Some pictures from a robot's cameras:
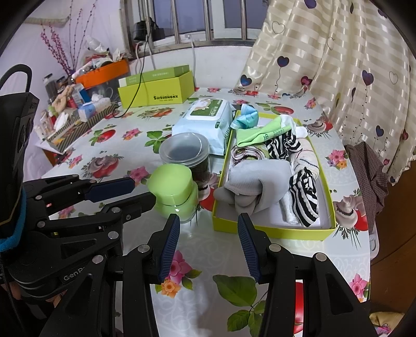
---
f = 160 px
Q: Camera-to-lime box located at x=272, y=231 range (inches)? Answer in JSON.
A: {"value_in": 6.2}
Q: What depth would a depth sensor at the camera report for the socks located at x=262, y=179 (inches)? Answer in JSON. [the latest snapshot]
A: {"value_in": 6.1}
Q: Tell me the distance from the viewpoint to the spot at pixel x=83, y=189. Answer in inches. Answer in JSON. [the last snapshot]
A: {"value_in": 4.6}
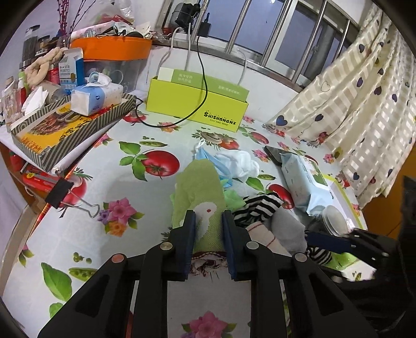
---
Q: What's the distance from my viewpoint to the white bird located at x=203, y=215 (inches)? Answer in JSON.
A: {"value_in": 4.6}
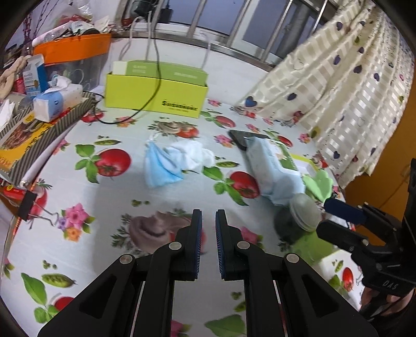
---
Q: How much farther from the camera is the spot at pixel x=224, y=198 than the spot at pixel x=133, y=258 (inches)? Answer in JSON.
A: {"value_in": 7.8}
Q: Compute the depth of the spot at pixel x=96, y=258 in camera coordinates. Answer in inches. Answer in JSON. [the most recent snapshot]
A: {"value_in": 5.3}
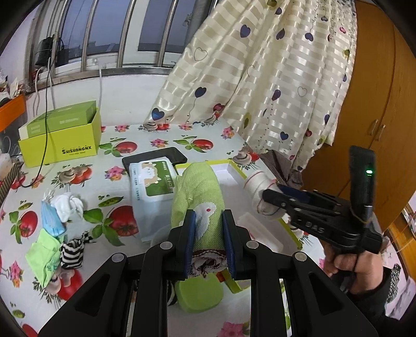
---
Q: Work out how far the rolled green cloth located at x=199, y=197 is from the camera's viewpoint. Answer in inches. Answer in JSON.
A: {"value_in": 5.5}
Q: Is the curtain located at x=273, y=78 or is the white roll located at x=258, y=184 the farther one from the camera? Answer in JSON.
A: {"value": "curtain"}
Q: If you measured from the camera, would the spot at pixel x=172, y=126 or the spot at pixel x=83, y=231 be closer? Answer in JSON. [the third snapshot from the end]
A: {"value": "spot at pixel x=83, y=231"}
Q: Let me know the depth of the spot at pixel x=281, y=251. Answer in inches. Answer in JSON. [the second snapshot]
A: {"value_in": 5.9}
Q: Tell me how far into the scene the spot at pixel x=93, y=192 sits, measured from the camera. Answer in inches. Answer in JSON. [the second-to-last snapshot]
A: {"value_in": 7.4}
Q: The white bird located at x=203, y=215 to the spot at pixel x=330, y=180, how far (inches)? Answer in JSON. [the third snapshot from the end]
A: {"value_in": 19.6}
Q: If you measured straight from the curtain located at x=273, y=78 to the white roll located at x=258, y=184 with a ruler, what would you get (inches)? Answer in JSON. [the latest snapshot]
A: {"value_in": 19.6}
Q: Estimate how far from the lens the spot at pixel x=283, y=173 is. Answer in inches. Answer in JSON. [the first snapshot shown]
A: {"value_in": 6.8}
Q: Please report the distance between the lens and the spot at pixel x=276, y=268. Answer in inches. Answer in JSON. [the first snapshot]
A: {"value_in": 2.4}
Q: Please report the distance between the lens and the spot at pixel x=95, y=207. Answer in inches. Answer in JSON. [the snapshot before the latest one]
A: {"value_in": 7.0}
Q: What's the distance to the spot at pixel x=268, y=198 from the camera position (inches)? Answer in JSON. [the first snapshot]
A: {"value_in": 6.5}
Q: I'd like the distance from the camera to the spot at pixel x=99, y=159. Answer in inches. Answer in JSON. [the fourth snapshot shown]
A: {"value_in": 14.1}
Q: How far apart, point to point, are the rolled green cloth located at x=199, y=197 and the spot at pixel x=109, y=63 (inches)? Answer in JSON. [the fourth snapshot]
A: {"value_in": 23.0}
